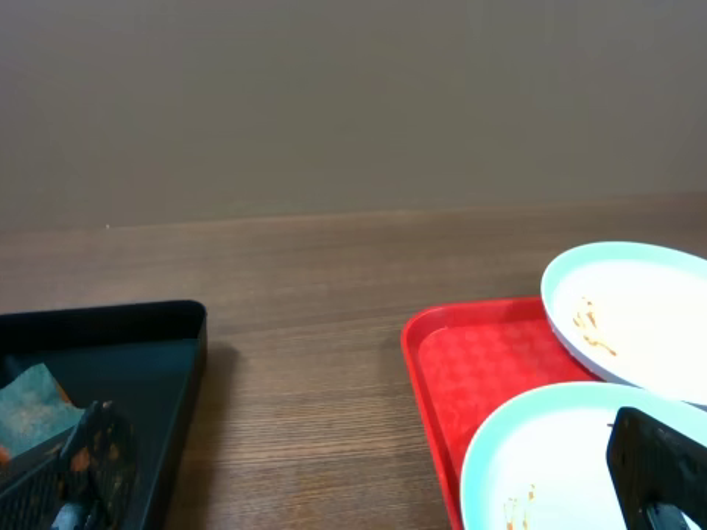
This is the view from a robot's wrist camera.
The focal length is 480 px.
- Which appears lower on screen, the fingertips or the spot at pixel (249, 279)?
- the fingertips
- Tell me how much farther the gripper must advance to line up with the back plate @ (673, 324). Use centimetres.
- 25.0 centimetres
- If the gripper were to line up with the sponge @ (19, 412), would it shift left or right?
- left
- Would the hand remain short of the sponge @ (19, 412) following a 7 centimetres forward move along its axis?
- yes
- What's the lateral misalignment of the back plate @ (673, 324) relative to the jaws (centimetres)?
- right by 24.1 centimetres
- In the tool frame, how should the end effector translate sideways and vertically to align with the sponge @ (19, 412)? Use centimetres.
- left by 20.9 centimetres / down by 13.0 centimetres
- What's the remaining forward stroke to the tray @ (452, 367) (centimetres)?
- 21.6 centimetres
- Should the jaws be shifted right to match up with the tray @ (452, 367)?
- yes
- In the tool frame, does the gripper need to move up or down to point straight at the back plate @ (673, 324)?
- down
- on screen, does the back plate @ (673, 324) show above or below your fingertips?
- above
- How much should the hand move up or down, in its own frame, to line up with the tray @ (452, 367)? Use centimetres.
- down by 15.1 centimetres
